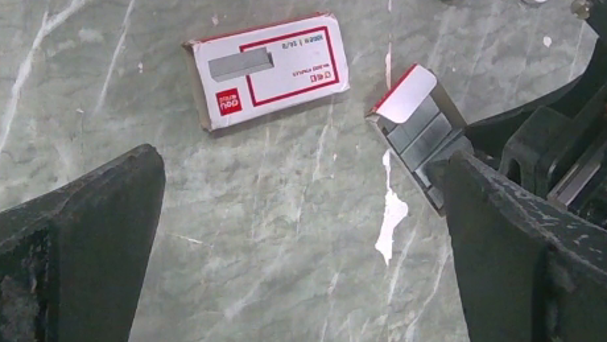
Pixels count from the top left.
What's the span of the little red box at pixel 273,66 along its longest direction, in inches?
Maybe 2.7 inches.
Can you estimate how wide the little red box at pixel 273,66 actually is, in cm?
I'd put it at 3.6 centimeters.
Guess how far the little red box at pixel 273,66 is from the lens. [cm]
The depth is 25.0 centimeters.
